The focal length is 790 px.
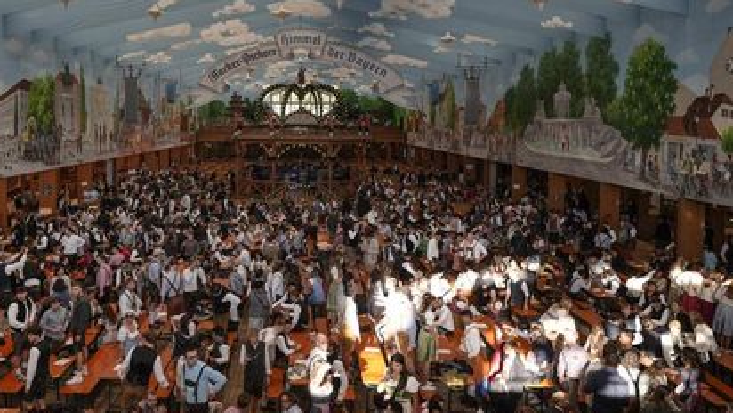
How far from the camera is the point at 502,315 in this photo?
1102 centimetres

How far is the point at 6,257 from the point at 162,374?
5895 millimetres

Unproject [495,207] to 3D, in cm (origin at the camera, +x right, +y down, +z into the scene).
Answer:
(357, 1, 2257)

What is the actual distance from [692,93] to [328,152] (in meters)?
21.0

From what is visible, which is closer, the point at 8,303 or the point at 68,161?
the point at 8,303

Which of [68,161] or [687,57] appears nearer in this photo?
[687,57]

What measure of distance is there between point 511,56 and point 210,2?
9.42 m

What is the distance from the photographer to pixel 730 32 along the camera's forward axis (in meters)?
13.5

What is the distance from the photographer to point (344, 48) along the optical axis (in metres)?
28.9

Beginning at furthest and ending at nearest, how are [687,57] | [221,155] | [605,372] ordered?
[221,155] > [687,57] > [605,372]

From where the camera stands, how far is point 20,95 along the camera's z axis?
18008mm

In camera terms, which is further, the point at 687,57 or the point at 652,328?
the point at 687,57

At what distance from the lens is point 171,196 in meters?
24.5

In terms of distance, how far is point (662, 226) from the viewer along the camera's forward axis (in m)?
19.5

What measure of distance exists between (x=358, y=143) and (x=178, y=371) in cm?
2933

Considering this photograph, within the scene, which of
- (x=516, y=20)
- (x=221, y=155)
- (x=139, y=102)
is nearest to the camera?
(x=516, y=20)

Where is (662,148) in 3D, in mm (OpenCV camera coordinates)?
(5672, -1130, 15796)

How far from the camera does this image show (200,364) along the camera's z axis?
7.38m

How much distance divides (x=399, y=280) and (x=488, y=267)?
5.85ft

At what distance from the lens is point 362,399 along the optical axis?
10.0 meters

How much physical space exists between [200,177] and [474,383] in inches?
1069

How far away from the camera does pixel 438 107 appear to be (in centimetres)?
3384

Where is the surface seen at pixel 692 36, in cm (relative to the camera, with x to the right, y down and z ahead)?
(587, -308, 1477)
